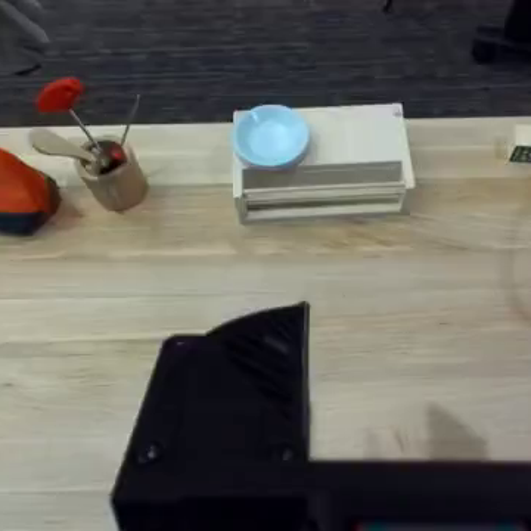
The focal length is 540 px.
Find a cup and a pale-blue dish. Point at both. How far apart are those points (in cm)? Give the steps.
Cup: pixel (117, 186), depth ≈ 56.5 cm
Pale-blue dish: pixel (272, 130), depth ≈ 56.2 cm
Offset in the image plane ≈ 17.3 cm
Depth offset = 56.5 - 56.2 = 0.3 cm
Distance = √(offset in the image plane² + depth offset²) = √(17.3² + 0.3²) = 17.3 cm
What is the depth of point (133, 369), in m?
0.521
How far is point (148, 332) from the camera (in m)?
0.537
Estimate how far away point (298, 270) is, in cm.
56.6
